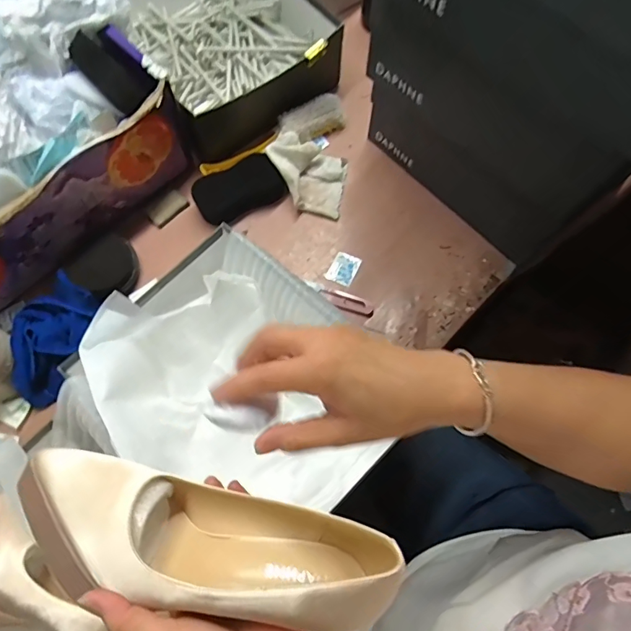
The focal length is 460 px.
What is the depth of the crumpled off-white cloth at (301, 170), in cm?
63.5
